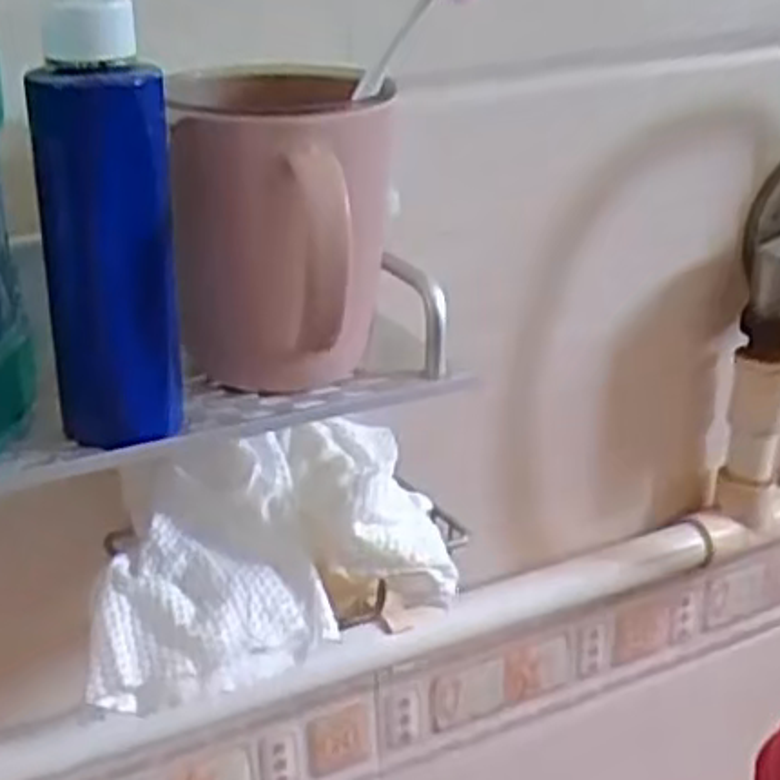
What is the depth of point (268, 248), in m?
0.384
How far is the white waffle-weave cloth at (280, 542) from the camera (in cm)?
44.8
